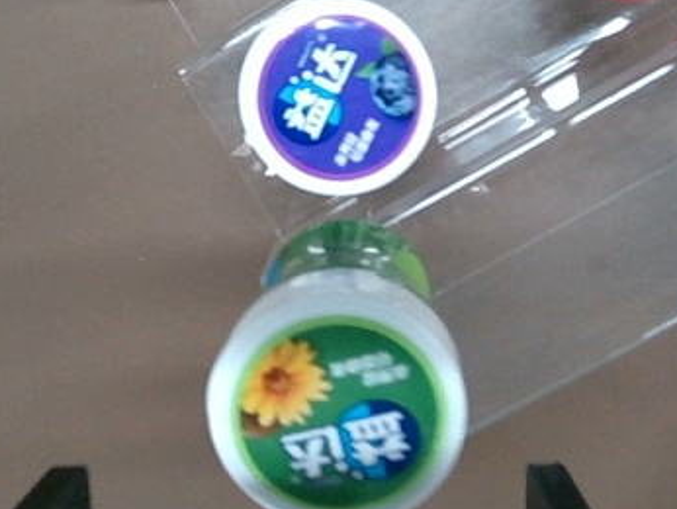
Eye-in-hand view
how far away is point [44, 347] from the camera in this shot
That's 16.2 inches.
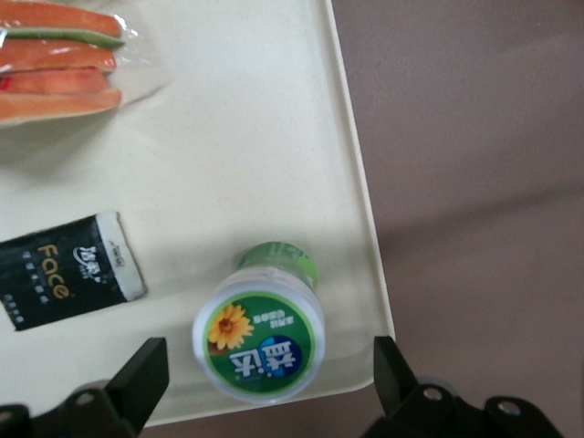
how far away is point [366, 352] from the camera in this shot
That's 8.9 inches.
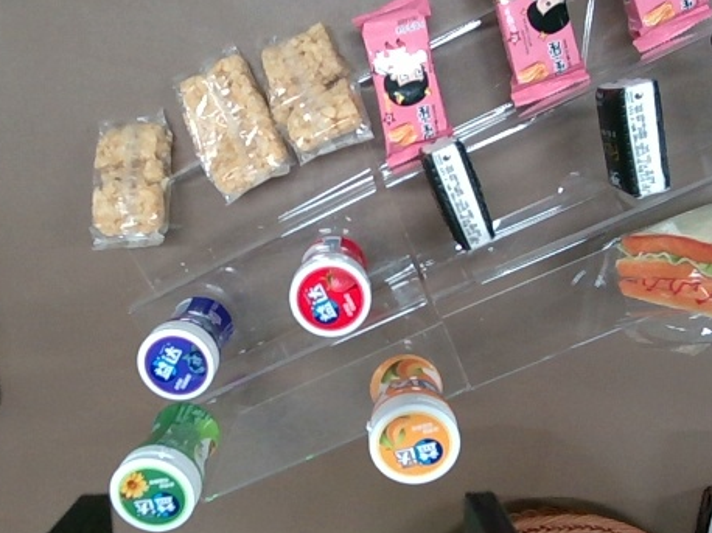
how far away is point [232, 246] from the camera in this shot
That's 22.3 inches.
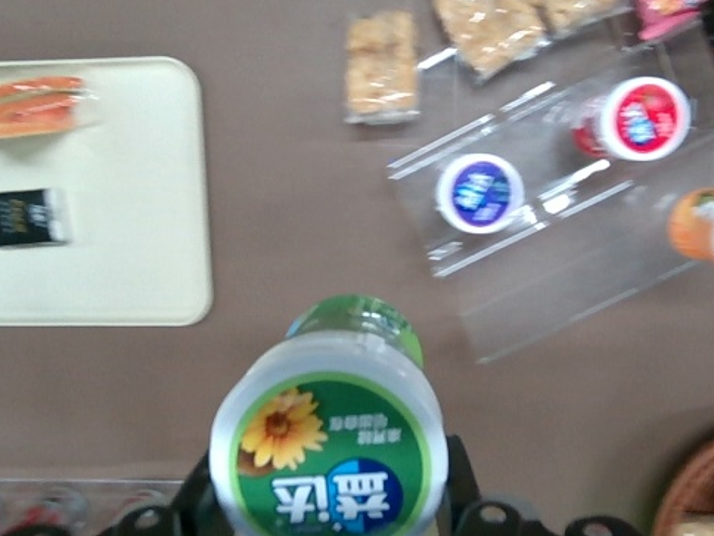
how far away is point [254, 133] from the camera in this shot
That's 22.2 inches.
